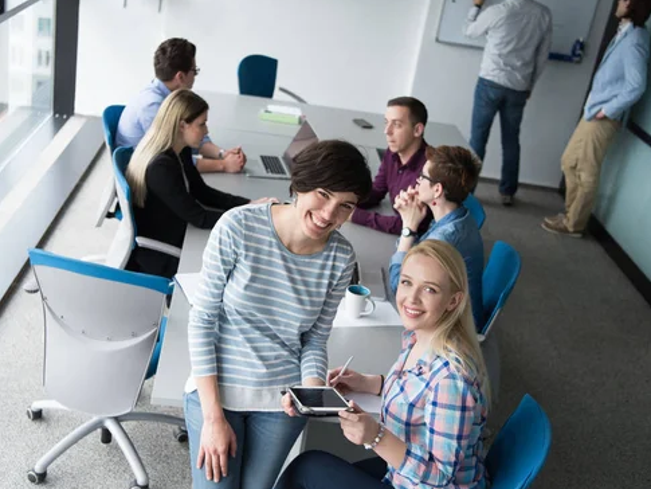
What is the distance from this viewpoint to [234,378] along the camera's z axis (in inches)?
88.4

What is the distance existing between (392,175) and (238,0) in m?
3.14

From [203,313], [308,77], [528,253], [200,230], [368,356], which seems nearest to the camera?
[203,313]

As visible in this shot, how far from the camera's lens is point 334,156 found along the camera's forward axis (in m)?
2.12

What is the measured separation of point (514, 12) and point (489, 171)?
1524mm

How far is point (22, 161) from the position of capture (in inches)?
218

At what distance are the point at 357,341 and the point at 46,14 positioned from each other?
4.64 meters

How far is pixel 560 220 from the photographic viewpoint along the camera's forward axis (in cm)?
637

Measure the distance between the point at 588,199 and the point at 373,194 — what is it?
262 centimetres

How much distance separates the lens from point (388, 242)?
3.69 meters

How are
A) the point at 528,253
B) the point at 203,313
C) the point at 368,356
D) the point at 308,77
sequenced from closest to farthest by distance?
the point at 203,313 → the point at 368,356 → the point at 528,253 → the point at 308,77

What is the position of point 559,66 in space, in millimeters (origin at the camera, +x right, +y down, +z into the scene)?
(1870, -1425, 6737)

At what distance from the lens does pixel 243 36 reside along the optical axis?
6732 mm

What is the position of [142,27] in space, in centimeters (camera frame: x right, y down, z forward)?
(-147, -175, 666)

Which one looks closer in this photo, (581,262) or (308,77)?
(581,262)

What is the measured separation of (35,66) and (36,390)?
3499 mm

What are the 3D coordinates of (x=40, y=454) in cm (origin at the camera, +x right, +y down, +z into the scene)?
(-108, 80, 311)

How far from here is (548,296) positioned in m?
5.21

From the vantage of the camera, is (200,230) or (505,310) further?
(505,310)

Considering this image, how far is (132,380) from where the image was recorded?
9.11ft

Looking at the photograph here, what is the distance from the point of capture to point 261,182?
4.13 m

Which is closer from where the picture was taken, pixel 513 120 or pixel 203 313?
pixel 203 313

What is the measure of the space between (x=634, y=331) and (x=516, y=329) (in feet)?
2.49
